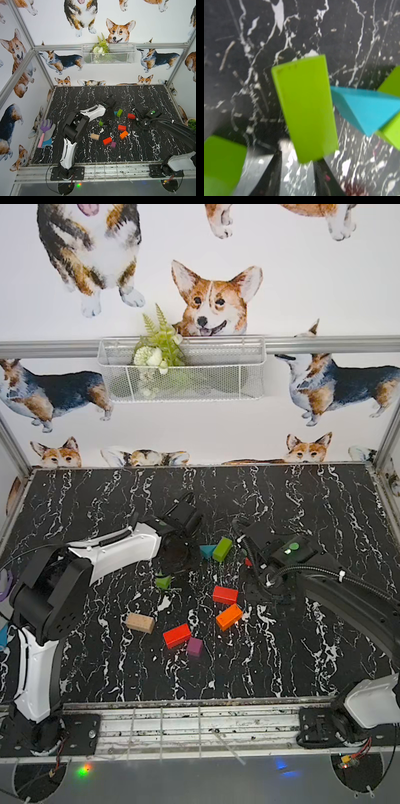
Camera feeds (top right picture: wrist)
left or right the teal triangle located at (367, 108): Right
